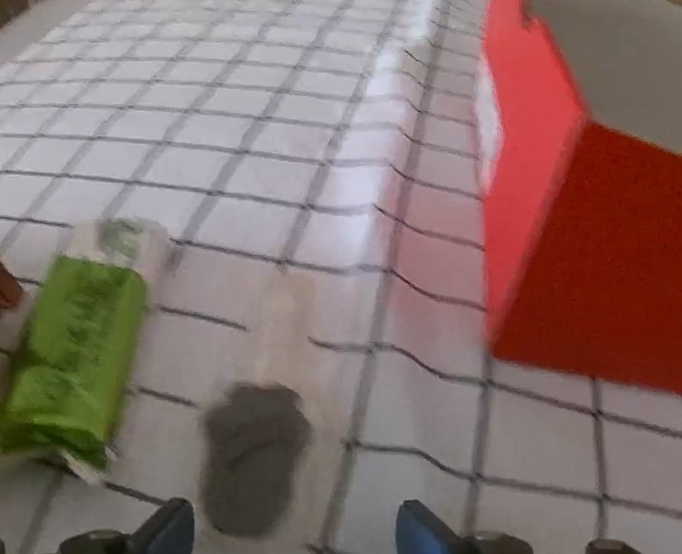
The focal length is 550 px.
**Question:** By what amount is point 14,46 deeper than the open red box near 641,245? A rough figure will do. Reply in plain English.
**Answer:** 29 centimetres farther.

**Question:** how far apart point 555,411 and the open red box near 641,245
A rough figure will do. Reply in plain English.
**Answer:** Around 7 centimetres.

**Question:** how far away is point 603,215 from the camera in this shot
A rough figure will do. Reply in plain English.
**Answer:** Somewhere near 15 centimetres.

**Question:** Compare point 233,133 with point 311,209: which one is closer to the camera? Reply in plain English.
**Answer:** Closer: point 311,209

